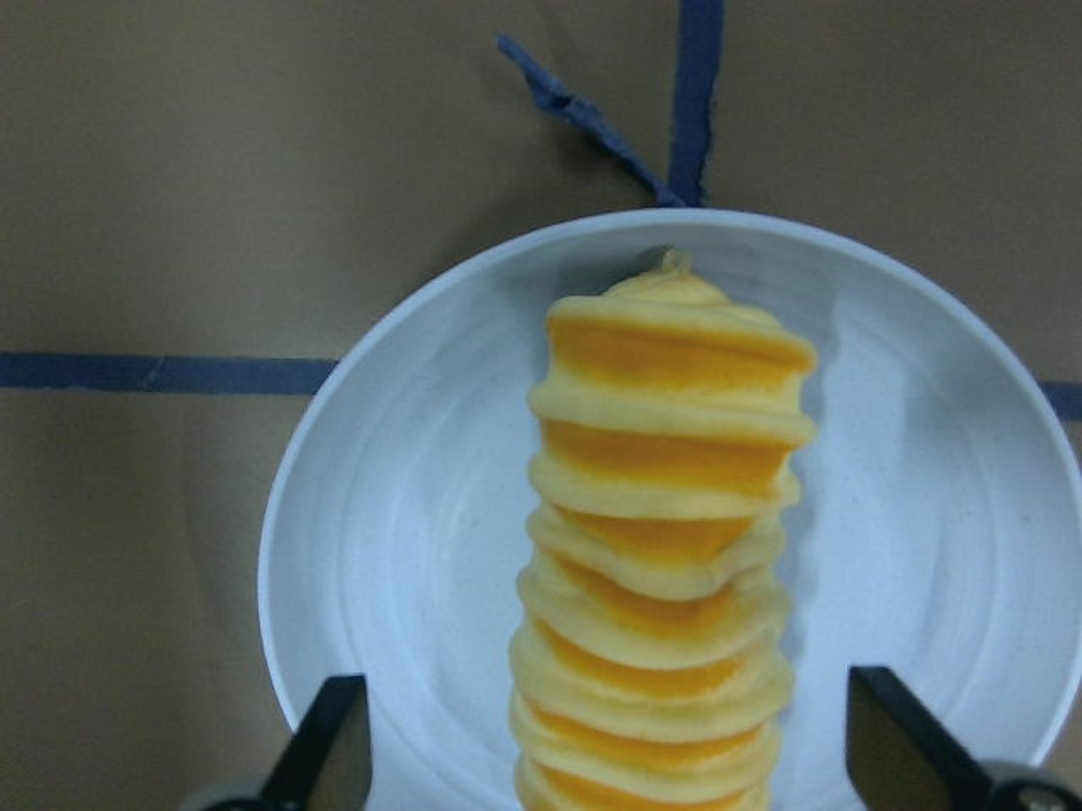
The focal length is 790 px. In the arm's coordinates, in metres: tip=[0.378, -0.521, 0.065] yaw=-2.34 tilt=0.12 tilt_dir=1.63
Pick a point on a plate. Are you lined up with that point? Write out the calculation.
Plate: at (930, 565)
Where the gripper would land: (603, 646)
Offset right in the picture ≈ 0.091 m
Offset up in the picture ≈ -0.001 m
Picture right, in the arm's axes = (cos(yaw), sin(yaw)) = (cos(-2.34), sin(-2.34)) = (-0.696, -0.718)
Picture up, in the arm's axes = (-sin(yaw), cos(yaw)) = (0.718, -0.696)
Move = offset right × picture right + offset up × picture up = 0.091 × (-0.696, -0.718) + (-0.001) × (0.718, -0.696) = (-0.064, -0.065) m
New position = tip + move = (0.378, -0.521) + (-0.064, -0.065) = (0.314, -0.586) m
Distance to move = √((-0.064)² + (-0.065)²) = 0.091 m
Lined up (within 0.02 m)? 0.091 ≥ 0.02, so no
